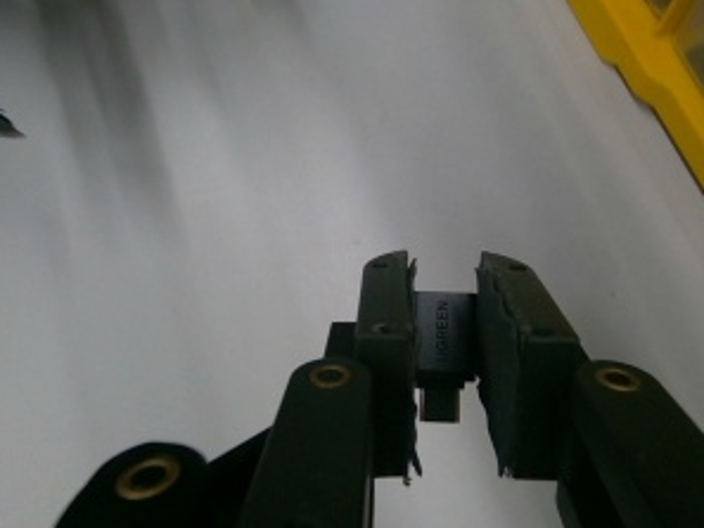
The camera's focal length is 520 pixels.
**Say the depth of the small grey adapter at column 442, row 332. (in cm) No need to be exact.**
Approx. 9cm.

**which of point column 427, row 297 and point column 171, row 124 does the camera see from farther away**
Point column 171, row 124.

**which of point column 304, row 98 and point column 645, row 266 does the camera see from farther away**
Point column 304, row 98.

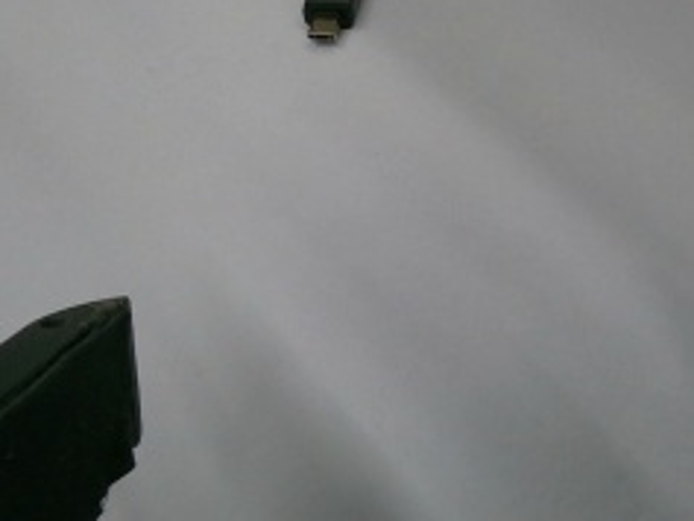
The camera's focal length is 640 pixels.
**Say the depth of point column 484, row 338. (in cm) No need to be exact.**
Approx. 13cm.

**which of point column 472, row 387 and point column 385, row 218 does the camera see from farther away**
Point column 385, row 218.

**which of point column 508, row 226 and point column 224, row 475 does the camera see from farther away**
Point column 508, row 226.

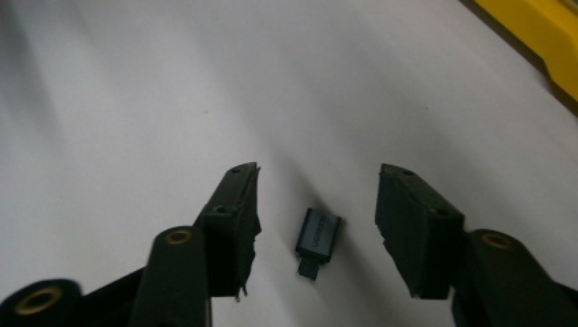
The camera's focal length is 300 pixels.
**Say the depth of the small grey USB adapter at column 316, row 239. (in cm) No need to be exact.**
Approx. 12cm.

**which of point column 337, row 157 and point column 214, row 32 does the camera see from farther away**
Point column 214, row 32.

**which of point column 17, row 21 and point column 390, row 109 does the camera see from farther away**
Point column 17, row 21.

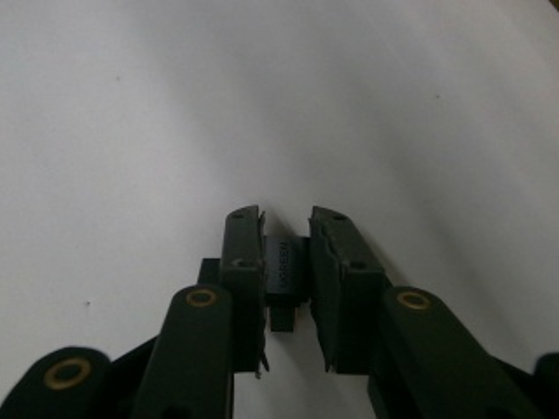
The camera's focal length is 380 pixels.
**Say the depth of the small dark block at column 283, row 266. (in cm) No need to be exact.**
Approx. 9cm.

**which of point column 343, row 248 and point column 282, row 192 does the camera see from farther away**
Point column 282, row 192.

